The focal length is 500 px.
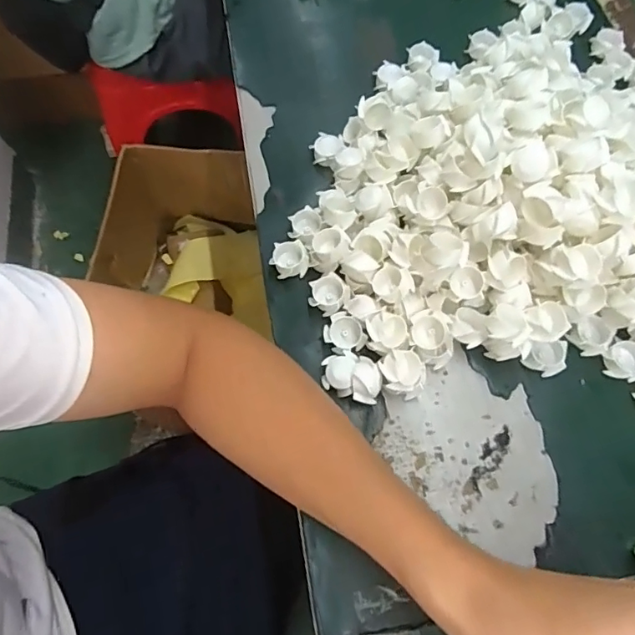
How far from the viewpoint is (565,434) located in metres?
0.370

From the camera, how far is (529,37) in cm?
46.6

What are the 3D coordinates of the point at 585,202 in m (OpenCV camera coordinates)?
(0.181, -0.078, 0.331)

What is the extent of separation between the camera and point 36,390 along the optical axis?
25.6 cm

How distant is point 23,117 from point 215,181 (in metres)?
0.624

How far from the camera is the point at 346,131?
447mm

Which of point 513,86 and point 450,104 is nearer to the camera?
point 513,86

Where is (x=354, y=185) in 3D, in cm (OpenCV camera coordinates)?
(3.2, -11.4, 42.5)

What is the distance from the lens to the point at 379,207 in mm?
388

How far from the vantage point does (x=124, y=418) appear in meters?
1.108

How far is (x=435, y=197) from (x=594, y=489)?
0.778 feet

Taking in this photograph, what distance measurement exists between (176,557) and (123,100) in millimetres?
779

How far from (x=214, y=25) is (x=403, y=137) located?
496mm

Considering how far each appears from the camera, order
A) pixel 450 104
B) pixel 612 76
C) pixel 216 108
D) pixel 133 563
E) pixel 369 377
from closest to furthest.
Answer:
1. pixel 369 377
2. pixel 450 104
3. pixel 612 76
4. pixel 133 563
5. pixel 216 108

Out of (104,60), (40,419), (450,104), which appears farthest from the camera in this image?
(104,60)

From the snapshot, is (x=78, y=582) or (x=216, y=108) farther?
(x=216, y=108)

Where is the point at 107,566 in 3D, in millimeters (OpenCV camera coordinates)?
(-201, 239, 499)

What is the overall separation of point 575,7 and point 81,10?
659mm

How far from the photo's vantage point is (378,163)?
0.393 meters

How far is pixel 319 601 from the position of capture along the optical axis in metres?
0.337

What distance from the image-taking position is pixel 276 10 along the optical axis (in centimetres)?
52.7

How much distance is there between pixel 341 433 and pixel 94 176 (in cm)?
133.4

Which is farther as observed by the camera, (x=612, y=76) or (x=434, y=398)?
(x=612, y=76)
